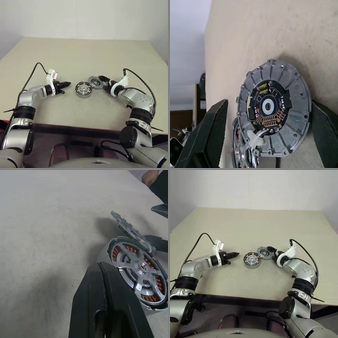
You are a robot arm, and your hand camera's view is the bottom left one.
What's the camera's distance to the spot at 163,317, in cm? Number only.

16.0

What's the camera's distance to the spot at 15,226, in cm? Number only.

14.3

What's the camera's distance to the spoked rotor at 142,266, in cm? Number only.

16.0

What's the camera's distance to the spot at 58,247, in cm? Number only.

15.1

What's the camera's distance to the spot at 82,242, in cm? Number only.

17.3

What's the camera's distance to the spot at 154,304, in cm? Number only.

13.9

